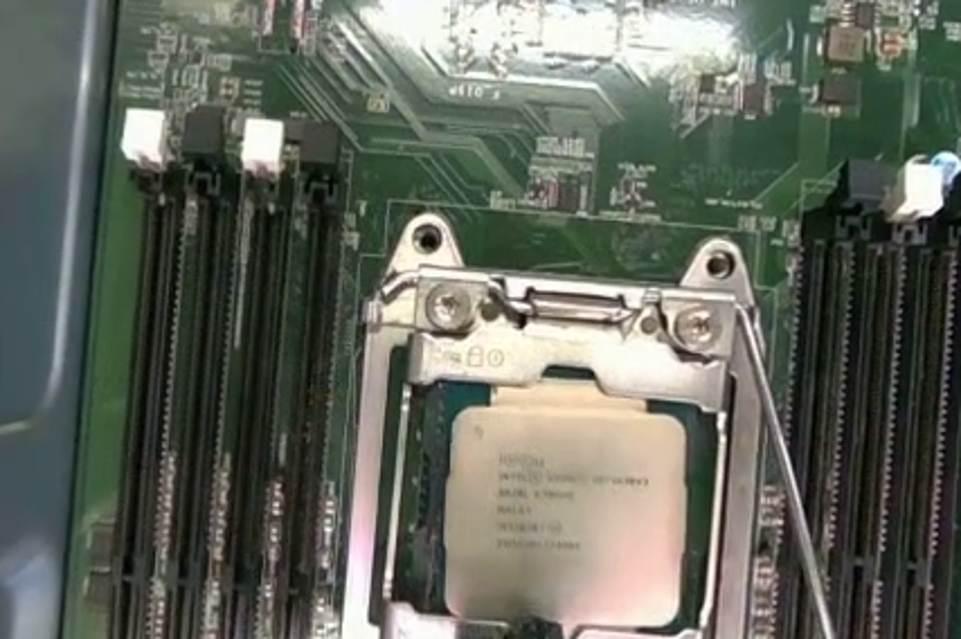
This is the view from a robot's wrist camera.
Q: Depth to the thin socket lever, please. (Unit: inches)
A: approximately 6.6 in
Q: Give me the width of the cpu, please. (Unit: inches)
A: approximately 1.7 in
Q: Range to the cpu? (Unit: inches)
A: approximately 6.4 in
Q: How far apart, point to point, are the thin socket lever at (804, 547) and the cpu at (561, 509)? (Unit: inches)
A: approximately 1.9 in
